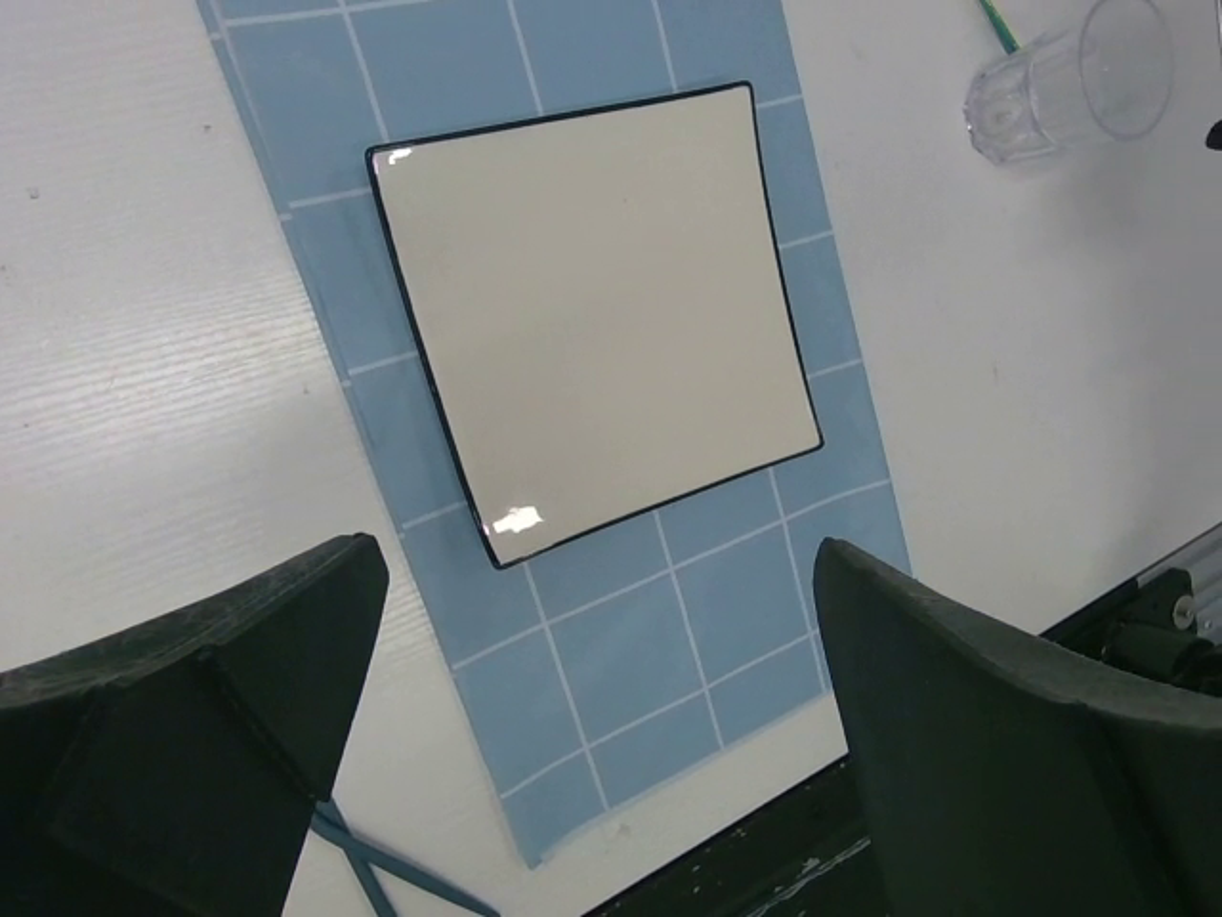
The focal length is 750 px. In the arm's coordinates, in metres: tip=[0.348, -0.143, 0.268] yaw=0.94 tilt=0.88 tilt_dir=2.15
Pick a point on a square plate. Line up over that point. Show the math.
Square plate: at (587, 266)
Spot straight below the gripper: (424, 456)
Error right in the picture: about 0.085 m
Error up in the picture: about 0.101 m
Picture right, in the arm's axes = (cos(yaw), sin(yaw)) = (cos(0.94), sin(0.94)) = (0.590, 0.808)
Picture up, in the arm's axes = (-sin(yaw), cos(yaw)) = (-0.808, 0.590)
Move = error right * picture right + error up * picture up = 0.085 * (0.590, 0.808) + 0.101 * (-0.808, 0.590) = (-0.031, 0.128) m
New position = tip + move = (0.348, -0.143) + (-0.031, 0.128) = (0.317, -0.015) m
Length of the move = sqrt((-0.031)^2 + 0.128^2) = 0.132 m
Lined up already (within 0.02 m)? 0.132 >= 0.02, so no
